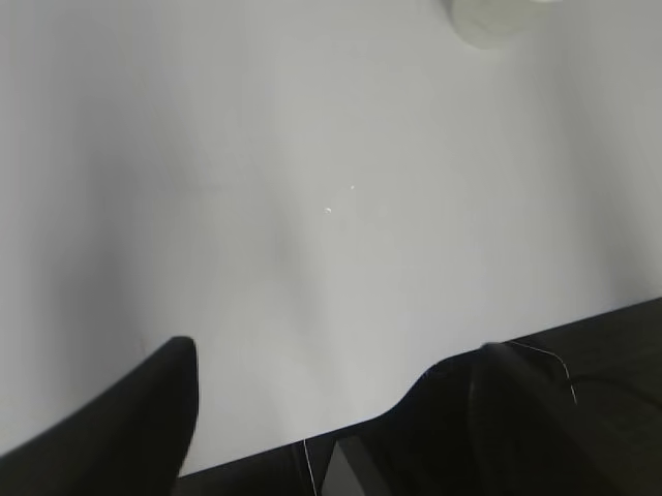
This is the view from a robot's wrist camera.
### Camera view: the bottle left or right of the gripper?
Right.

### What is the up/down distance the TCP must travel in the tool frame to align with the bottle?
Up 8 centimetres.

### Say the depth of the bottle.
About 36 centimetres.

